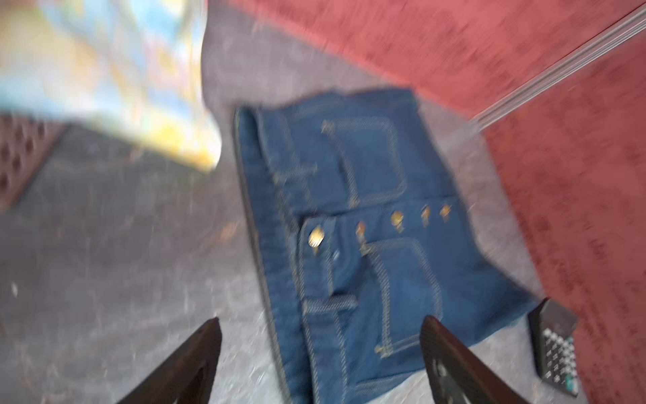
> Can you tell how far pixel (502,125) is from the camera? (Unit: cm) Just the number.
70.1
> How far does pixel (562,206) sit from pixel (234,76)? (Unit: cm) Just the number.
79.5
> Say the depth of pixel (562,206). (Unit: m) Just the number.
0.574
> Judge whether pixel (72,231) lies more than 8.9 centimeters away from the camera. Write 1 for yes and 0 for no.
1
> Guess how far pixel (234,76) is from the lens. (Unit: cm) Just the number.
31.6
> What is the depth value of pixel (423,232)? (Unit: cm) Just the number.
38.4
